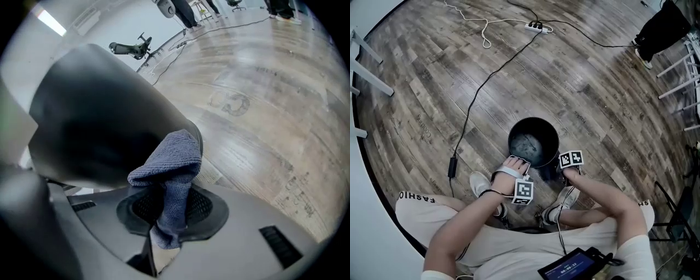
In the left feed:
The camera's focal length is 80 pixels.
depth check: the point at (x=236, y=78) beyond the blue cloth located at (x=172, y=158)? Return a boolean.
true
What distance separates the blue cloth located at (x=172, y=158) from the point at (x=199, y=191)? Use inches. Just the number.
1.6
What's the depth to the point at (x=230, y=134)? Use inches. Just the number.
6.4
Which is the far one, the point at (x=132, y=185) or the point at (x=248, y=150)?
point at (x=248, y=150)
In three-dimensional space, how far apart are the point at (x=248, y=150) and the point at (x=249, y=116)? Use inches. Just the number.
3.0
